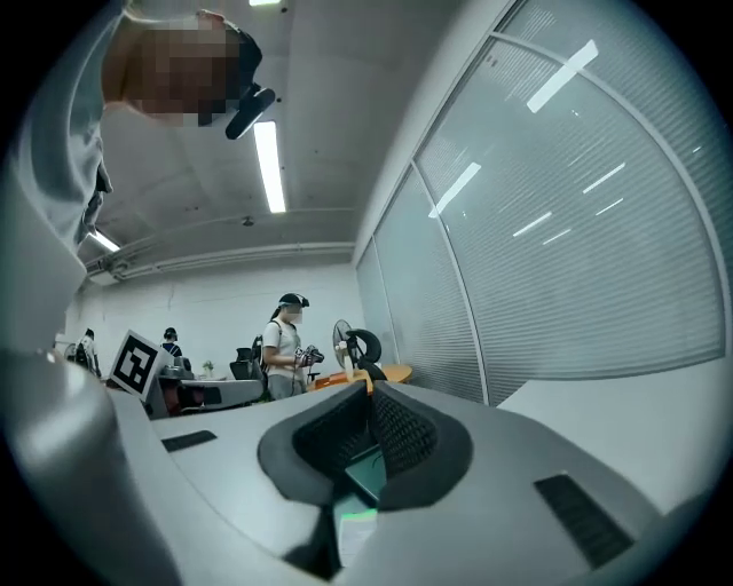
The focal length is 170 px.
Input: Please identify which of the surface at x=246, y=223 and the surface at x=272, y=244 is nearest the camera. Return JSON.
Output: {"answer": "surface at x=246, y=223"}
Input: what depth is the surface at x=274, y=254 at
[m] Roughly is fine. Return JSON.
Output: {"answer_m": 3.0}
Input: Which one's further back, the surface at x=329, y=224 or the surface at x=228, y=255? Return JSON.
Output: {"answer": "surface at x=329, y=224"}
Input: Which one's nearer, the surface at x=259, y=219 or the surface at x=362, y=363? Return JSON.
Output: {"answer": "surface at x=362, y=363"}
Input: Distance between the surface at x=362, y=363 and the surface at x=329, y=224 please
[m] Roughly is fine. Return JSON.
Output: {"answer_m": 3.5}
